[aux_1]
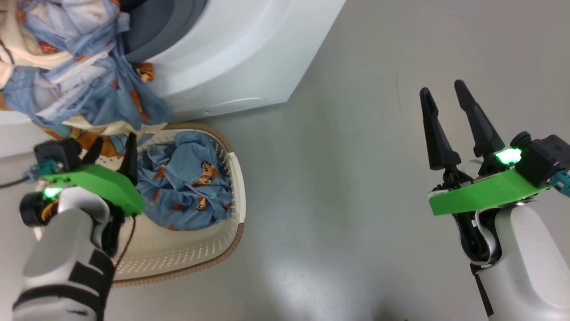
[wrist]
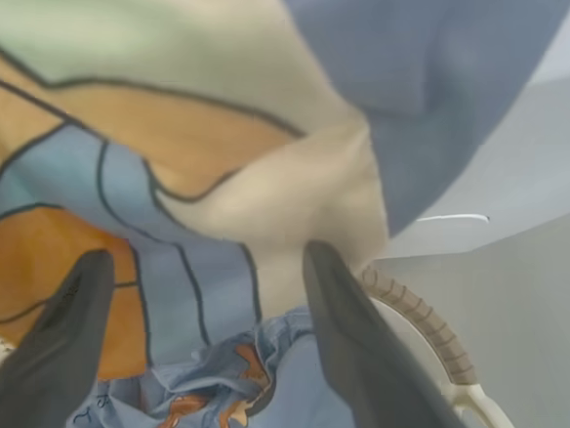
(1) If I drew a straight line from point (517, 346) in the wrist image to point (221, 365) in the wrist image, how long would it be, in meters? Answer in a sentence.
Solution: I'd say 0.275 m.
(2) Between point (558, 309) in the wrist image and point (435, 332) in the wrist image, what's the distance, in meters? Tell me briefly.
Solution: Best guess: 0.260 m.
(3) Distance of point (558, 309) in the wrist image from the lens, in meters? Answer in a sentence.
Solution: Point (558, 309) in the wrist image sits about 0.443 m away.
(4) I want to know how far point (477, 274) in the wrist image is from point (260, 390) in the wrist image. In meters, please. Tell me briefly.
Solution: approx 0.267 m
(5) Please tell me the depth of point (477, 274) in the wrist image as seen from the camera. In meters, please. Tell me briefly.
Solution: About 0.429 m.
